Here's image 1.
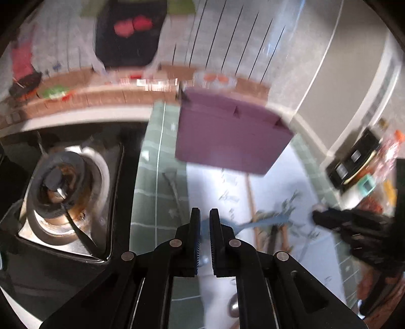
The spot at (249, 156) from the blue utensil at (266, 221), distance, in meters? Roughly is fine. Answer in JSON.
{"answer_m": 0.11}
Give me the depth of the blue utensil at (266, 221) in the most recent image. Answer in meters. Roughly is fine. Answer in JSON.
{"answer_m": 0.23}
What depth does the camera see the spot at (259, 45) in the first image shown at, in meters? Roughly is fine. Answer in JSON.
{"answer_m": 0.27}
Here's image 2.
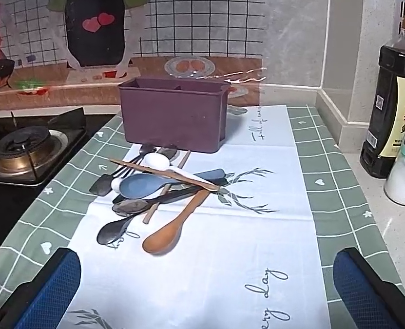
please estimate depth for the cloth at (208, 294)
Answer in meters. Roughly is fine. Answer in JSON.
{"answer_m": 0.28}
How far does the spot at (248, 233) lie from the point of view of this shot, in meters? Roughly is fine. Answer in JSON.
{"answer_m": 0.35}
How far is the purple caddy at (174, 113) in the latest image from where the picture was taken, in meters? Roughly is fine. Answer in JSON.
{"answer_m": 0.50}
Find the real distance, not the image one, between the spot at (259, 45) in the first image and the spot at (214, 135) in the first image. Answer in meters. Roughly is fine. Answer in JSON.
{"answer_m": 0.29}
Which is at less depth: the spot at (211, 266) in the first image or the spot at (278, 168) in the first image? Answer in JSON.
{"answer": "spot at (211, 266) in the first image"}
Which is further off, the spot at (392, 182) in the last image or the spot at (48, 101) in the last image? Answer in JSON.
{"answer": "spot at (48, 101) in the last image"}
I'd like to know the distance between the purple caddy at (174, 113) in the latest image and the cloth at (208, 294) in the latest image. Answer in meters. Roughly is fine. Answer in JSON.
{"answer_m": 0.31}
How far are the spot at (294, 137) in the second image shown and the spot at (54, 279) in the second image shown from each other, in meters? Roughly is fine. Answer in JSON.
{"answer_m": 0.52}
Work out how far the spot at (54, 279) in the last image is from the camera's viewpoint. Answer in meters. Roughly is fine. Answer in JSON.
{"answer_m": 0.09}
